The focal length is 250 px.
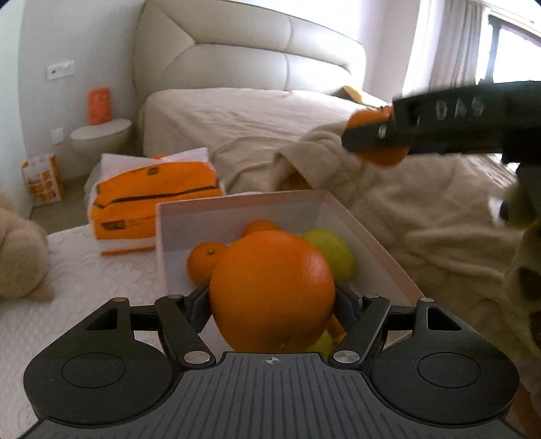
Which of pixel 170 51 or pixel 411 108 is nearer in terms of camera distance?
pixel 411 108

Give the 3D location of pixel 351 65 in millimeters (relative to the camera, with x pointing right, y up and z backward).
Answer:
(690, 1344, -1772)

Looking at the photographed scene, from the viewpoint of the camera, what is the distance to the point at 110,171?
0.771 feet

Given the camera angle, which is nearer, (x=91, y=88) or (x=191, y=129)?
(x=191, y=129)

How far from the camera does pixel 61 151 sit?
1081 mm

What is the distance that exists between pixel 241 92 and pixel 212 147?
2.653ft

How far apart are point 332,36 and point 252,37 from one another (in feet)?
2.419

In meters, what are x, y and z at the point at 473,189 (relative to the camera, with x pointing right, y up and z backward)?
(0.225, 0.036, -0.211)

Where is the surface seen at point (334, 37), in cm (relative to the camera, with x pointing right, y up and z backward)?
(49.3, 143.1, -152.4)

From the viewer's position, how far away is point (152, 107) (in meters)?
0.961

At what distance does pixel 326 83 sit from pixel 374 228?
6.005 ft

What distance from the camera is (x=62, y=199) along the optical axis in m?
1.117

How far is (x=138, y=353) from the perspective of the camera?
0.056 meters

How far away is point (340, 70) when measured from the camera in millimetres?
1725

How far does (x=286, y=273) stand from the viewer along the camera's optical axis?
4.18 inches

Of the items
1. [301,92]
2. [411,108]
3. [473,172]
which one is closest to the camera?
[411,108]

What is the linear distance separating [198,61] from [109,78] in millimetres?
533

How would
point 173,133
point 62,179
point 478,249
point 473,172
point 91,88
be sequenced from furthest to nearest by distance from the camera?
point 62,179, point 91,88, point 173,133, point 473,172, point 478,249

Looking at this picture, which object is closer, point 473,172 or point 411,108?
point 411,108

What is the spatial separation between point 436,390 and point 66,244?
36.5cm

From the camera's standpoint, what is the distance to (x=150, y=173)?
24.7 centimetres

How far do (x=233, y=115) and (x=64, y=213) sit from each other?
1.102 m

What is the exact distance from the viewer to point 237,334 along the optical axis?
106 millimetres
